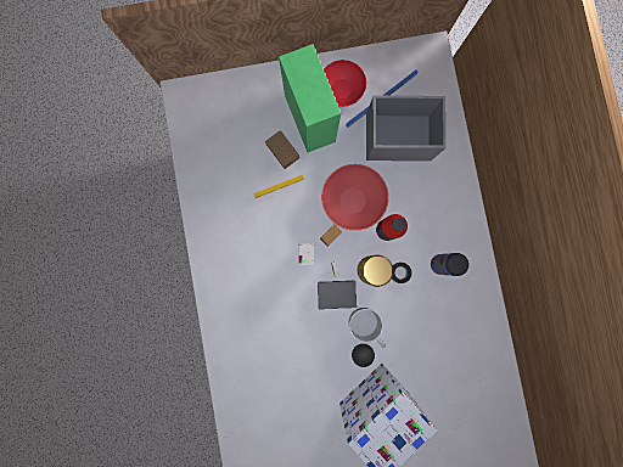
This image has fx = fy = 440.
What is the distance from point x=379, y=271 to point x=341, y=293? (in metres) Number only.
0.124
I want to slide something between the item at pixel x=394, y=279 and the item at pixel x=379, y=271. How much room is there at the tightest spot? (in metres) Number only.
0.010
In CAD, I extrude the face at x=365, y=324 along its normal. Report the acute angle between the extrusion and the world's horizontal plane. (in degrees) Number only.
90
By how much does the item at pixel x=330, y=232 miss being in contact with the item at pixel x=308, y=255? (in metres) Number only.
0.023
